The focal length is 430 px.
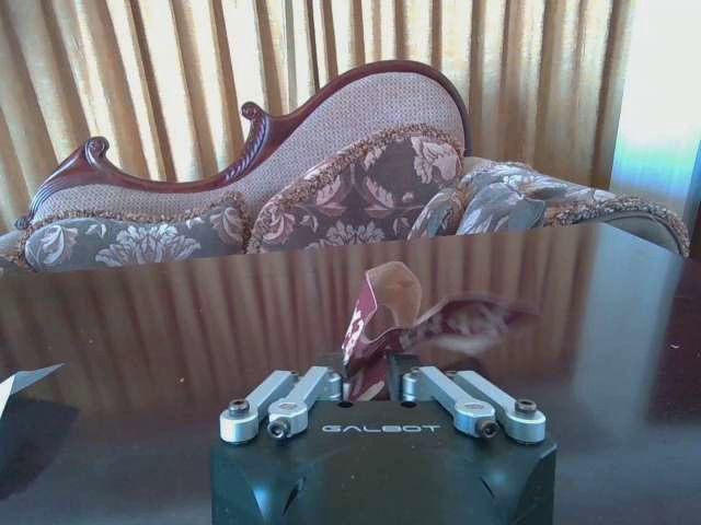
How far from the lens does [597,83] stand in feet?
6.998

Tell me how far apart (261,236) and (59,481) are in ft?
3.952

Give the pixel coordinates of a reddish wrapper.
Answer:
(386,308)

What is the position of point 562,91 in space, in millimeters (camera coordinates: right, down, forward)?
(1105, -888, 2170)

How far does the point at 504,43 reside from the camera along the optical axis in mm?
2060

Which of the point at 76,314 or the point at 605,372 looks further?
the point at 76,314

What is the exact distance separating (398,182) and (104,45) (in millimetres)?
1498

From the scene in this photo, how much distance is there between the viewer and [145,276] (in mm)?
450

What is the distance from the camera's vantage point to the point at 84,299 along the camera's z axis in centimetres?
40.4

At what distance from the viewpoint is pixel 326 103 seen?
154.6 cm

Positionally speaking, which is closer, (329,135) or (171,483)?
(171,483)

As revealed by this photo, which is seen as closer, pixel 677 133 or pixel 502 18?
pixel 677 133

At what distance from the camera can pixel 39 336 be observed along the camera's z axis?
339 mm

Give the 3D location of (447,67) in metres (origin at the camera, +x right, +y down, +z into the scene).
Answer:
(0.494, -0.963, 2.072)

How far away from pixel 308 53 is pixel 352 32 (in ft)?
0.757

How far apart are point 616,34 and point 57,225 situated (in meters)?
2.521

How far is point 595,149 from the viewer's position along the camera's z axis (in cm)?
224.3

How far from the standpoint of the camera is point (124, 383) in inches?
10.73
